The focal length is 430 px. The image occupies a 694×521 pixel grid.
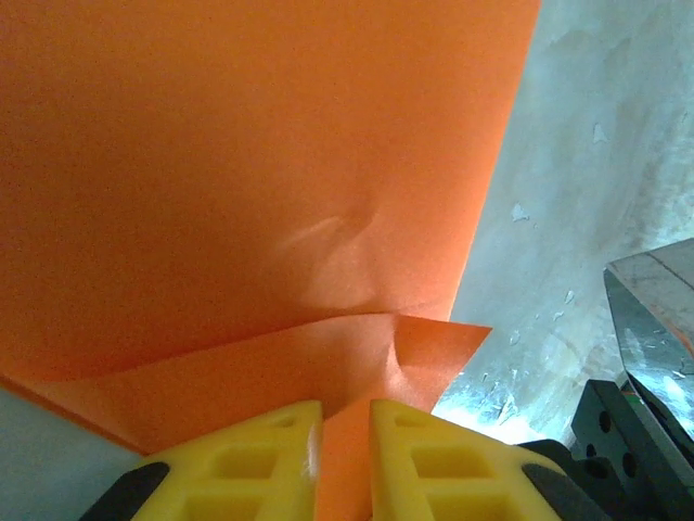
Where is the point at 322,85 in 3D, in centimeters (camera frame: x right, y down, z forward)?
(-0.3, -2.8, 6.7)

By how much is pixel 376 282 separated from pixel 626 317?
0.062 meters

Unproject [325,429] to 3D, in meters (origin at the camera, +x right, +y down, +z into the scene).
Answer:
(-0.003, 0.037, 0.096)

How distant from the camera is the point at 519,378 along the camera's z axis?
179 millimetres

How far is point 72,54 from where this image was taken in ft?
0.148

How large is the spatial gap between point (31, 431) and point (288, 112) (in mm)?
56

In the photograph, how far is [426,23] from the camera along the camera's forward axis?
3.04 inches

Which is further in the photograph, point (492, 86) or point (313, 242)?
point (492, 86)

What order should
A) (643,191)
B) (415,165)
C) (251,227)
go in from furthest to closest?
(643,191) → (415,165) → (251,227)

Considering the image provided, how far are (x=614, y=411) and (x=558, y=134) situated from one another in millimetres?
89

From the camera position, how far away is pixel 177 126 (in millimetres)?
55

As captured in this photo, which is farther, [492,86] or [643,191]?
[643,191]

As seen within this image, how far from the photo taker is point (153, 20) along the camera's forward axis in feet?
0.160

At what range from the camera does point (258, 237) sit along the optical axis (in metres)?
0.068

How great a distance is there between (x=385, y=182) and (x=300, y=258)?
0.023 m

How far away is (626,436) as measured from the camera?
0.125 meters

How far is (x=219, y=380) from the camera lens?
0.232ft

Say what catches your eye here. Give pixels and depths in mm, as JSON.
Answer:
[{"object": "sheet", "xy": [249, 195], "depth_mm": 65}]
